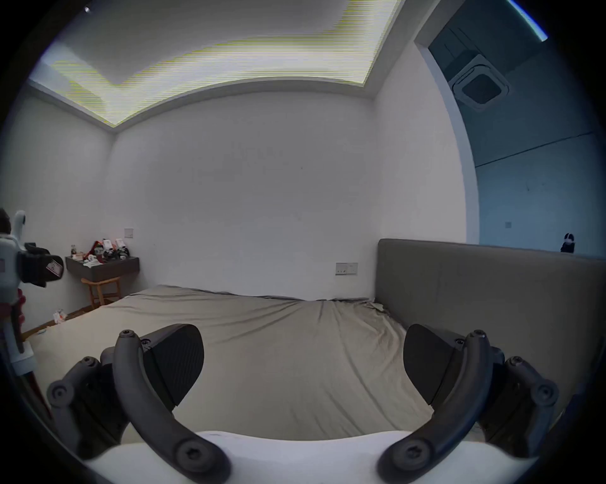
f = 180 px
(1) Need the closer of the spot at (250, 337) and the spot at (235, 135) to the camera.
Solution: The spot at (250, 337).
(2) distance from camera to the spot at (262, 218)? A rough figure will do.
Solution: ~137 centimetres.
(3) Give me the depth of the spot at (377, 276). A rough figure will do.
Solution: ~133 centimetres.
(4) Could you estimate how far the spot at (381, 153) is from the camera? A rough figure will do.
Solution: ~134 centimetres.
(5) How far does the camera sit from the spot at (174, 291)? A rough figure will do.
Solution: ~124 centimetres.
